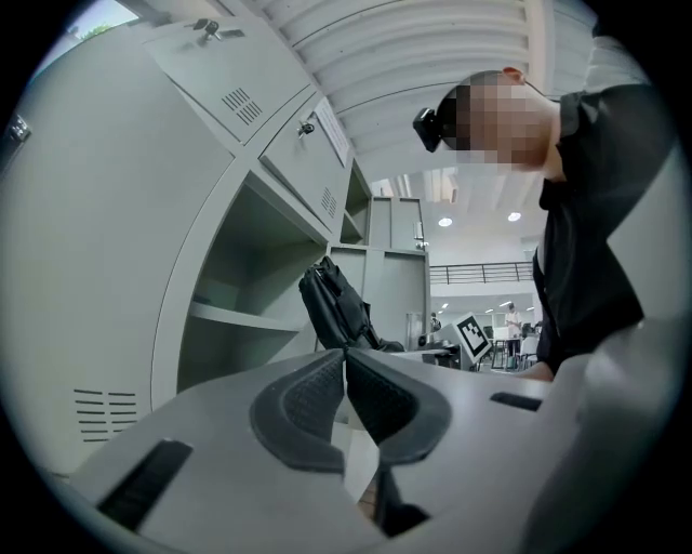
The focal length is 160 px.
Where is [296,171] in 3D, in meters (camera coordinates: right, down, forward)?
(-0.096, -0.208, 0.289)

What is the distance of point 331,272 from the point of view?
21.5cm

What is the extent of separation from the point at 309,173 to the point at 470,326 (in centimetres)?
42.2

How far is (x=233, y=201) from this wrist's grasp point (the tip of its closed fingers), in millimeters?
247

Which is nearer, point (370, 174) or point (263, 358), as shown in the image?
point (263, 358)

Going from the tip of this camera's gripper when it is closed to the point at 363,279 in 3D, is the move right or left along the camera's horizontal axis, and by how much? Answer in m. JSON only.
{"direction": "right", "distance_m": 0.037}

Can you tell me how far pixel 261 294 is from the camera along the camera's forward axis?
0.485 meters

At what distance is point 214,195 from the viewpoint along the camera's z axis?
16.5cm

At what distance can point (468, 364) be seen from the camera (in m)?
0.164

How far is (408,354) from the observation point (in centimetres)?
17.1

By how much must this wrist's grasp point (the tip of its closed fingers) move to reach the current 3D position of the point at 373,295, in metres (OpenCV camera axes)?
(0.057, -0.006, 0.253)

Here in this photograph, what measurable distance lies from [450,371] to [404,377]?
0.079 ft

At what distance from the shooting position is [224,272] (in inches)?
19.25

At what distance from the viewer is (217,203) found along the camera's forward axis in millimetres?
170

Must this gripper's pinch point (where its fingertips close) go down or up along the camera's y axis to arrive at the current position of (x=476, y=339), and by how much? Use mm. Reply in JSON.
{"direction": "down", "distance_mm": 39}

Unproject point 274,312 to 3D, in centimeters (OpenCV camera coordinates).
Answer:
(-20.3, 10.7, 44.2)

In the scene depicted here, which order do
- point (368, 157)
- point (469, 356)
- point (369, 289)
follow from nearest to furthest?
point (469, 356)
point (369, 289)
point (368, 157)

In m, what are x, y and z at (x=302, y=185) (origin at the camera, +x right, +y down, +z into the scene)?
(-0.088, -0.185, 0.306)

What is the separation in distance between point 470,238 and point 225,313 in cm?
638.7

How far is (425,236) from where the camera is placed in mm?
674

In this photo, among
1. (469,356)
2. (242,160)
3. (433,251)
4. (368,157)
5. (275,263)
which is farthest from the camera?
(433,251)

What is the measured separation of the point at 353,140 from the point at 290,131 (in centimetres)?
154.1

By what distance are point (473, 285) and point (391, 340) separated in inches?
235.49

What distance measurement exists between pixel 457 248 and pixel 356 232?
18.429ft

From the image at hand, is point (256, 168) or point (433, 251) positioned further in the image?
point (433, 251)

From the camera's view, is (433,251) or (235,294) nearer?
(235,294)

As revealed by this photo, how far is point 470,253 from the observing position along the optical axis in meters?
4.618
